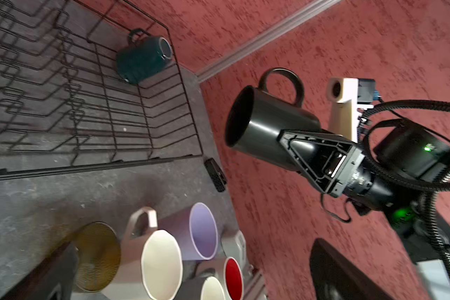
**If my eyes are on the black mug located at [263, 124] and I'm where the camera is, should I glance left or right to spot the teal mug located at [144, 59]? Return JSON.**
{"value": "left"}

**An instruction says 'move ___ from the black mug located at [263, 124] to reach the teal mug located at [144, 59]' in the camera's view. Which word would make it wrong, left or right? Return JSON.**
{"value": "right"}

